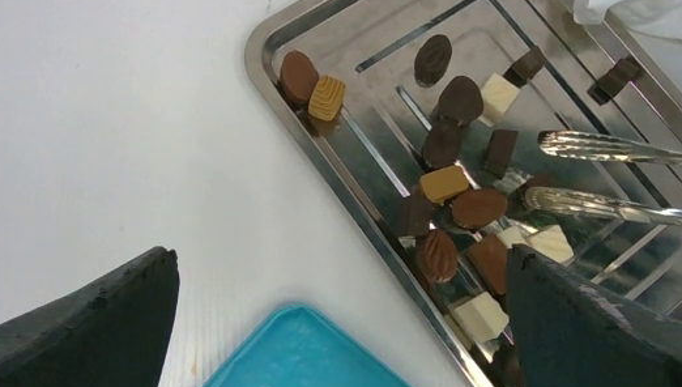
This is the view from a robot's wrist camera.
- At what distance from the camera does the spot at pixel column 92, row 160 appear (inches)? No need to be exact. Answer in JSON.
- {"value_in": 15}
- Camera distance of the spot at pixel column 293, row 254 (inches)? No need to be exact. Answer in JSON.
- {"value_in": 15}
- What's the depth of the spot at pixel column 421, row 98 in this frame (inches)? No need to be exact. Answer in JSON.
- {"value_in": 16}
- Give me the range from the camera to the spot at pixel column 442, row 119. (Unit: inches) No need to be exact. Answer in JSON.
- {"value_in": 15}
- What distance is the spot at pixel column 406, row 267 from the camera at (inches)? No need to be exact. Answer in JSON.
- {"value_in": 15}
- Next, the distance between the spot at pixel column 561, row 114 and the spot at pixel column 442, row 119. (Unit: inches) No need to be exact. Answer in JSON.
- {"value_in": 4}
